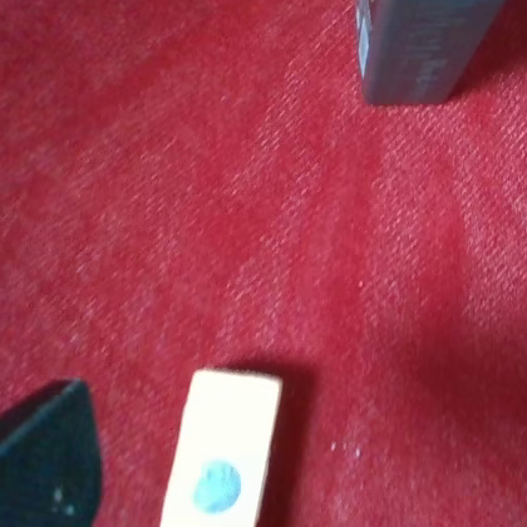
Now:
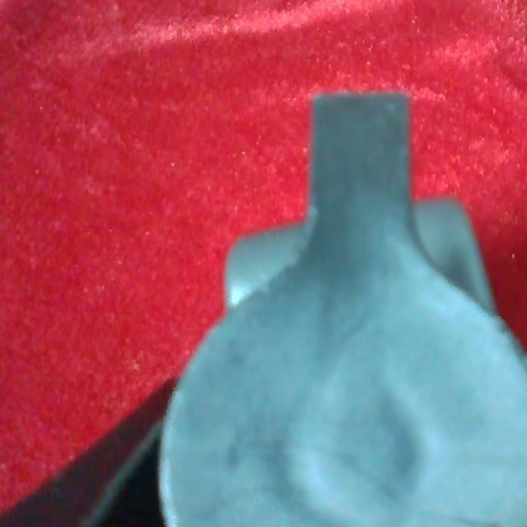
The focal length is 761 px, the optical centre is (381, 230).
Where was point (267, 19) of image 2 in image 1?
out of view
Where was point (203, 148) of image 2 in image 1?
out of view
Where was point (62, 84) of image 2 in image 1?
out of view
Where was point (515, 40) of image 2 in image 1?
out of view
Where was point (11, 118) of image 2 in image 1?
out of view
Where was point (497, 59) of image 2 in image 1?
out of view
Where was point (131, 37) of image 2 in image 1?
out of view
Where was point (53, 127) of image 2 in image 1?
out of view
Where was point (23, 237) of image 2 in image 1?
out of view
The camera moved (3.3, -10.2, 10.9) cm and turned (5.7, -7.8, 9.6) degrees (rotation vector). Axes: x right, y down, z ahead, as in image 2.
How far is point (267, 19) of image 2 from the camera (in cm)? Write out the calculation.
In image 1: out of view, so can't triangulate
Depth: about 22.8 cm
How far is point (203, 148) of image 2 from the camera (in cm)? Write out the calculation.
In image 1: out of view, so can't triangulate
Depth: about 21.9 cm
